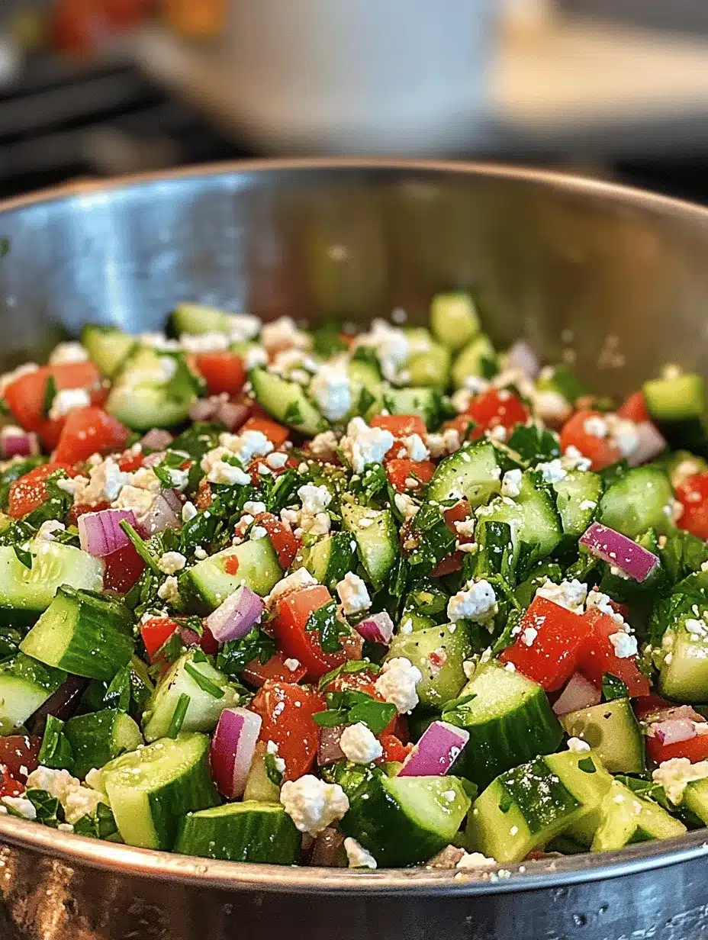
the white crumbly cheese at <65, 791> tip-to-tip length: 0.014 m
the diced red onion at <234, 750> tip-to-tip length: 0.018 m
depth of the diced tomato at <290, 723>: 0.344 m
